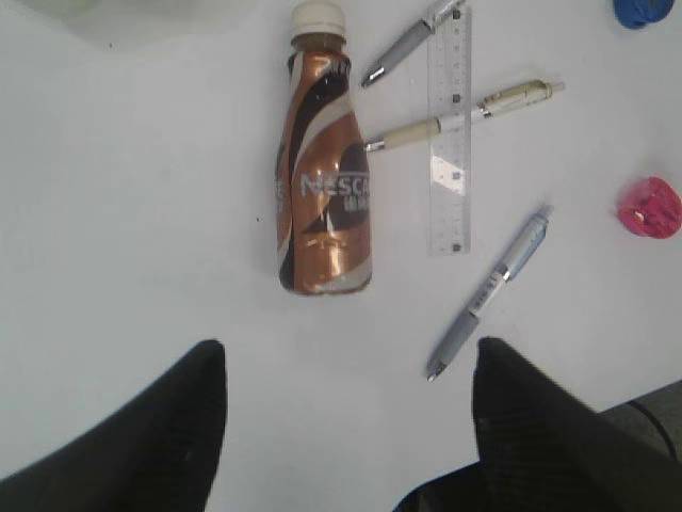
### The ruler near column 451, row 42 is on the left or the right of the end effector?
Easy: right.

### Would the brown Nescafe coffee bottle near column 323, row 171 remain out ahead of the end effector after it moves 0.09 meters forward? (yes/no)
yes

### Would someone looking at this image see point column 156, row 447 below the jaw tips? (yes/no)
Yes.

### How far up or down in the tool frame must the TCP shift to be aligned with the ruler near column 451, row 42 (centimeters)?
Go 6.9 centimeters up.

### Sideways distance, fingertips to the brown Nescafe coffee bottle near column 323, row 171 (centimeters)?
1.4 centimeters to the left, roughly.

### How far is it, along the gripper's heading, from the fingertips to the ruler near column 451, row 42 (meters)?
That'd be 0.270 meters.

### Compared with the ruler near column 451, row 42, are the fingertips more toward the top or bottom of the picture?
The fingertips are nearer the bottom of the picture than the ruler near column 451, row 42.

